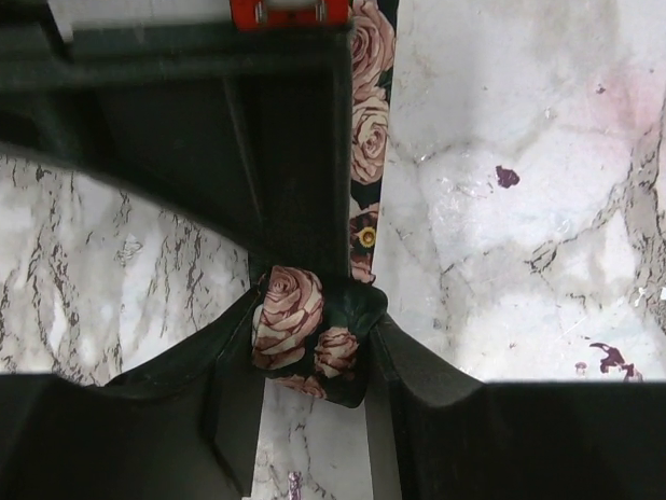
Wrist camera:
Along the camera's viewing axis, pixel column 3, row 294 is 15.2 cm out.
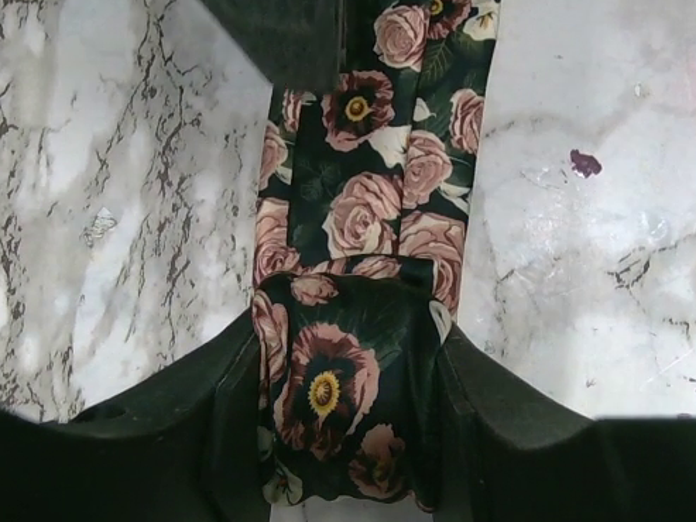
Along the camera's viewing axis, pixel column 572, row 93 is 16.0 cm out.
